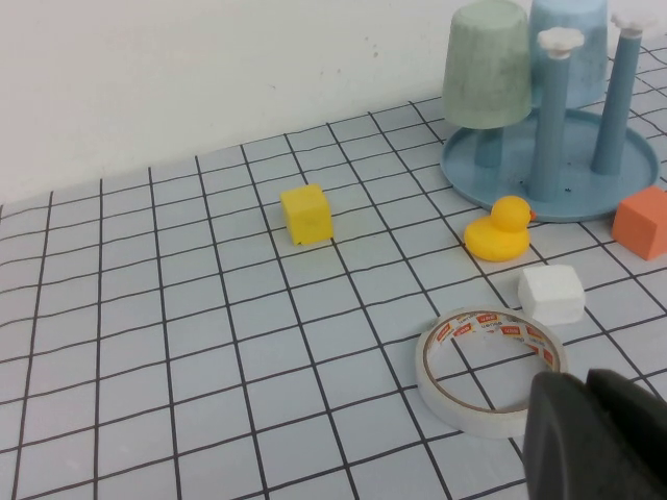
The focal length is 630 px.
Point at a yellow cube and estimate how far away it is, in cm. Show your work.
Position in the image: (306, 210)
Edge pixels: (301, 187), (314, 242)
Apparent span = √((314 - 301)² + (242 - 187)²) = 57 px
True span ≈ 4.8 cm
Distance = focal length × true span / apparent span = 630 × 4.8 / 57 = 53.1 cm
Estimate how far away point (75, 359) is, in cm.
45.8
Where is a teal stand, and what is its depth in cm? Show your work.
Position in the image: (610, 145)
Edge pixels: (605, 174), (627, 37)
Apparent span = √((627 - 605)² + (174 - 37)²) = 139 px
True span ≈ 12.1 cm
Distance = focal length × true span / apparent span = 630 × 12.1 / 139 = 54.8 cm
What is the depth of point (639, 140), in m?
0.605
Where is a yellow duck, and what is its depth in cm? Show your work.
Position in the image: (498, 236)
Edge pixels: (476, 255), (530, 209)
Apparent span = √((530 - 476)² + (255 - 209)²) = 71 px
True span ≈ 5.3 cm
Distance = focal length × true span / apparent span = 630 × 5.3 / 71 = 47.0 cm
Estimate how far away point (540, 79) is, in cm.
52.2
